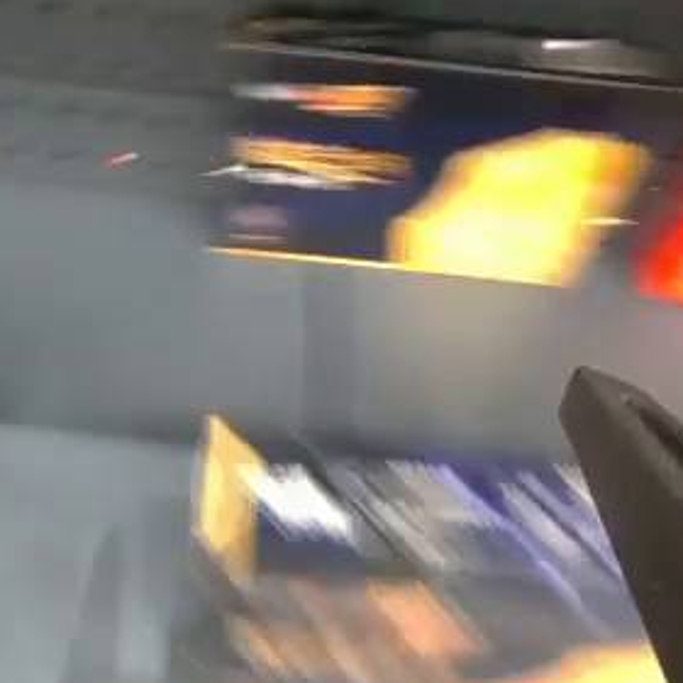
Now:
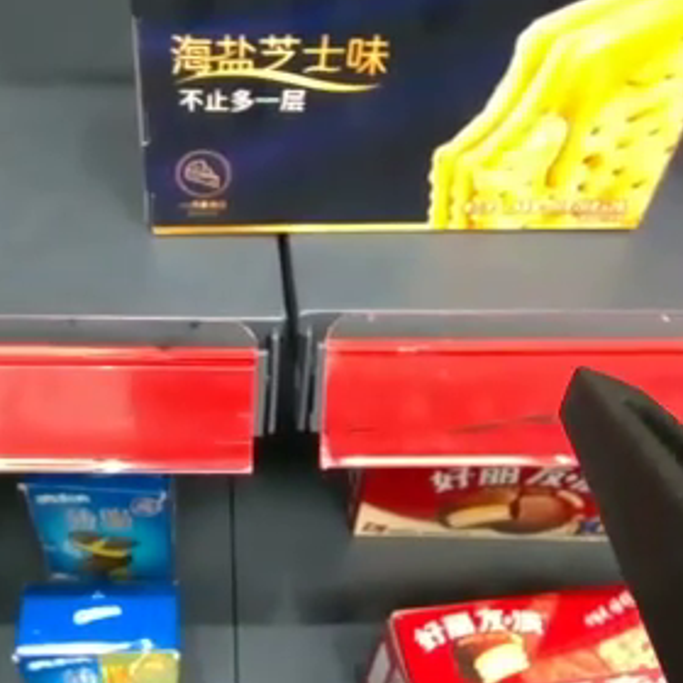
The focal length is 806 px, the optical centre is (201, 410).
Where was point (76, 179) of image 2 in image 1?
[130, 615]
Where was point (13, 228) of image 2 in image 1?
out of view
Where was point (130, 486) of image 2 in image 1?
out of view
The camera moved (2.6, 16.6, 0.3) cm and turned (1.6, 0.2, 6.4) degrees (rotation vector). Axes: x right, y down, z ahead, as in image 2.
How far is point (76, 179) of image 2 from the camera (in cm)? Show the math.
Match in image 1: (130, 615)
Lens distortion: small
With the camera's turn undone = (130, 615) rotated by (-1.6, -0.2, -6.4) degrees = (151, 646)
Shift in y = 646 - 179 = 467 px
Pixels from centre = 646 - 410 = 236 px
Depth = (focal length * move down - pixels from centre * move ahead) / shift = (806 * 16.6 - 236 * 0.3) / 467 = (13379.6 - 70.8) / 467 = 13308.8 / 467 = 28.5 cm
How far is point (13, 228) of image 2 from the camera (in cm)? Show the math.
Match in image 1: out of view, so can't triangulate
Depth by eye ≈ 26.7 cm
